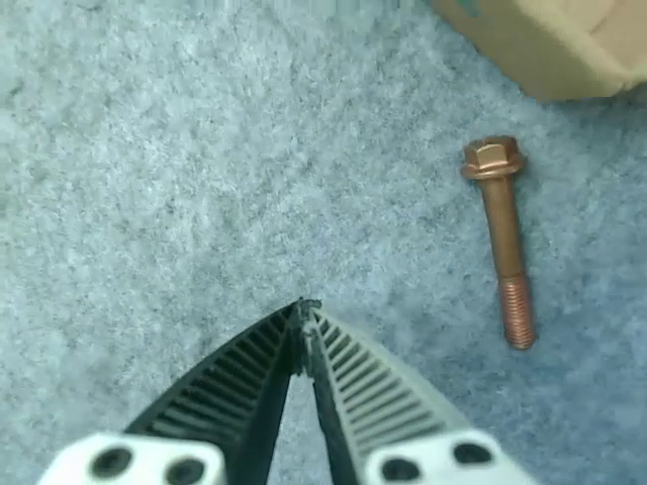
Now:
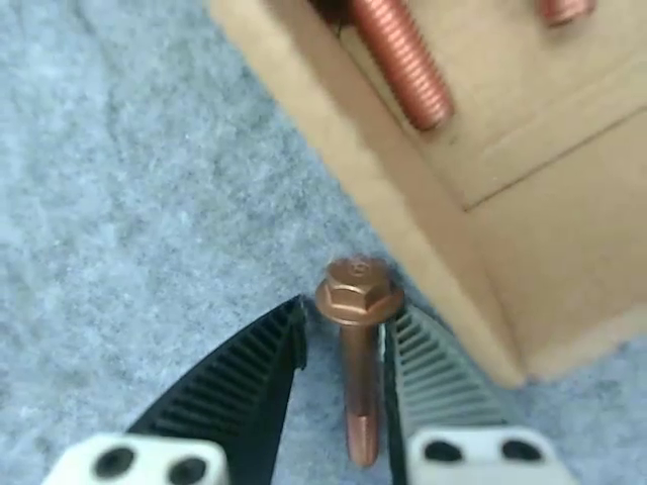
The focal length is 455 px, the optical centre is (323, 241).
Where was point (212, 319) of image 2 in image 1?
[376, 222]
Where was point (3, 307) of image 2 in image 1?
[220, 251]
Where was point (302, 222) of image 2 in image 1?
[433, 122]
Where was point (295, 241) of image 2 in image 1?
[430, 138]
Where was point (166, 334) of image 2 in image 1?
[342, 245]
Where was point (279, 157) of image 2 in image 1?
[408, 75]
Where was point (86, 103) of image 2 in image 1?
[275, 73]
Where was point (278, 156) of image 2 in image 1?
[408, 74]
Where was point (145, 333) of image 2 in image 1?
[326, 248]
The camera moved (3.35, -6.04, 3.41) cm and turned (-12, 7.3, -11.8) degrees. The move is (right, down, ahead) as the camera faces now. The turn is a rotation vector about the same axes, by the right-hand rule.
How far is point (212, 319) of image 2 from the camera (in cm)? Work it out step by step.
Match in image 1: (376, 222)
Lens distortion: small
With the camera's turn undone = (376, 222) rotated by (12, -7.3, 11.8) degrees = (331, 131)
Shift in y = 131 - 319 = -188 px
Pixels from centre = 131 - 241 = -110 px
Depth = (focal length × move down - pixels from centre × move ahead) / shift = (455 × (-6.04) - (-110) × 3.41) / (-188) = (-2748.2 - (-375.1)) / (-188) = -2373.1 / (-188) = 12.6 cm
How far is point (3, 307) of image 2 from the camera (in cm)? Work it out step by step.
Match in image 1: (220, 251)
Lens distortion: small
With the camera's turn undone = (220, 251) rotated by (12, -7.3, 11.8) degrees = (164, 125)
Shift in y = 125 - 307 = -182 px
Pixels from centre = 125 - 241 = -116 px
Depth = (focal length × move down - pixels from centre × move ahead) / shift = (455 × (-6.04) - (-116) × 3.41) / (-182) = (-2748.2 - (-395.56)) / (-182) = -2352.64 / (-182) = 12.9 cm
